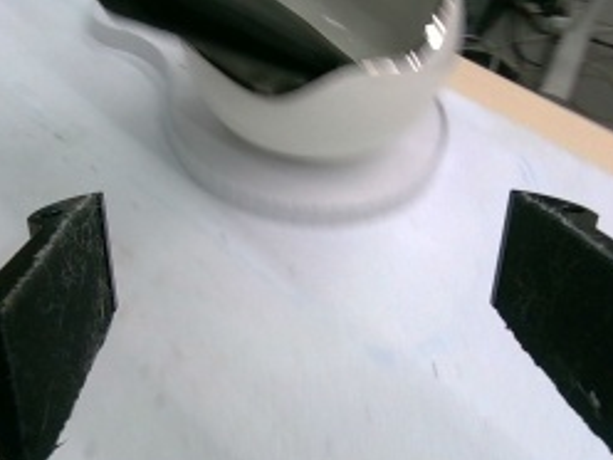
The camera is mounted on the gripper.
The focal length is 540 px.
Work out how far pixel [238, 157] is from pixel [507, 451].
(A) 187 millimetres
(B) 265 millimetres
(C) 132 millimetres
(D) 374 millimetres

A

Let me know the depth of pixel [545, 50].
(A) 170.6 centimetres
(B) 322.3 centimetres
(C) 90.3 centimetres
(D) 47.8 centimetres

A

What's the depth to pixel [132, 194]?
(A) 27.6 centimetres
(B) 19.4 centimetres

A

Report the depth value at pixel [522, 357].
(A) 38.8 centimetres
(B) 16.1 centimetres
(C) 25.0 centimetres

C

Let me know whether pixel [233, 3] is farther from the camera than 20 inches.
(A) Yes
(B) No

B

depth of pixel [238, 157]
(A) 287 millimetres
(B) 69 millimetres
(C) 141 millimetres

A

